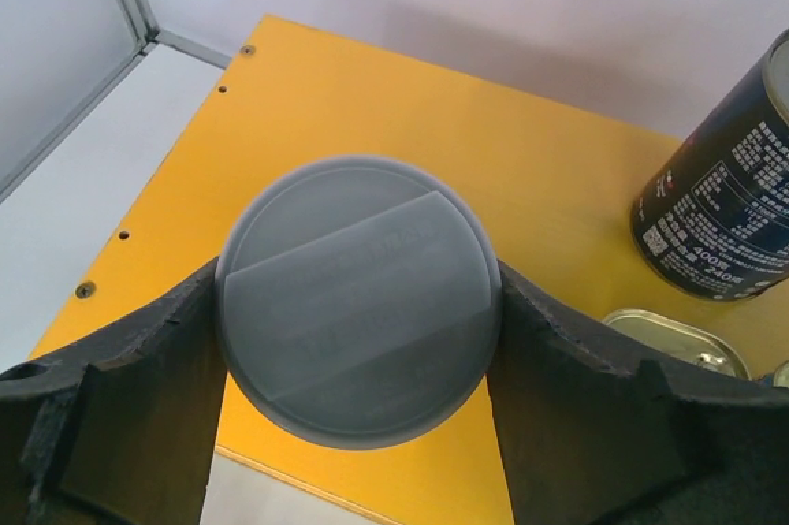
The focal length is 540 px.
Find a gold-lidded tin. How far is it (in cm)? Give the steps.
Pixel: (684, 342)
Opposite edges: (608, 315), (745, 364)
Size in pixels = √((745 - 608)² + (364 - 315)²) = 145 px
Physical size ≈ 5.1 cm
Depth = focal length × physical size / size in pixels = 540 × 5.1 / 145 = 19.0 cm
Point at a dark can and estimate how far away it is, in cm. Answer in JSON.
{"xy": [714, 219], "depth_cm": 21.9}
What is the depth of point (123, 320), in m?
0.10
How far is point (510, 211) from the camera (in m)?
0.28
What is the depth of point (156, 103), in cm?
75.5
